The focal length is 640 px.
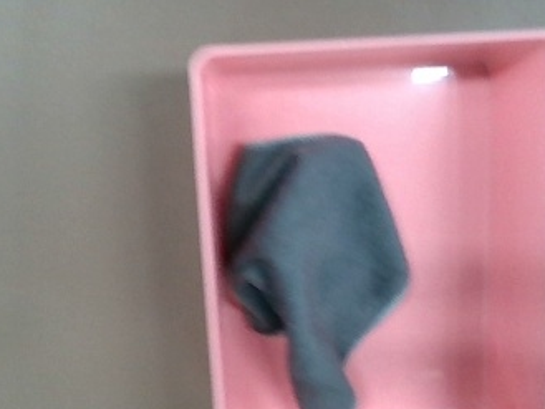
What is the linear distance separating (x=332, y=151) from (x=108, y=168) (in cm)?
17.5

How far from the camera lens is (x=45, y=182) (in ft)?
1.641

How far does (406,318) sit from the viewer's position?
0.540 meters

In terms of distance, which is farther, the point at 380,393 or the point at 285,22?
the point at 380,393

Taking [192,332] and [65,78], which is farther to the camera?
[192,332]

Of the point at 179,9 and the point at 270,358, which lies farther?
the point at 270,358

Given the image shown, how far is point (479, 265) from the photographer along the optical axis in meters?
0.537

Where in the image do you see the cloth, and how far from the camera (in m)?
(313, 254), 0.495 m

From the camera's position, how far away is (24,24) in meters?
0.483

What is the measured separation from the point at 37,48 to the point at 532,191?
38.1cm

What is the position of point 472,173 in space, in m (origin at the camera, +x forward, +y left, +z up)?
(0.526, -0.162, 0.025)

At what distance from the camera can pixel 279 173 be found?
1.623ft

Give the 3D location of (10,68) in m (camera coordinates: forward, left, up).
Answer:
(0.486, 0.200, 0.103)

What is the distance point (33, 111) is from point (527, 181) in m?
0.373

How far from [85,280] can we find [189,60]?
19.4 cm

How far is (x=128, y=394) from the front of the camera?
53.0 cm

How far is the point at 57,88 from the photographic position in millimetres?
491

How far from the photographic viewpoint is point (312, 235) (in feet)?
1.614

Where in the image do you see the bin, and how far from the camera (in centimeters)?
(496, 270), 52.5 centimeters
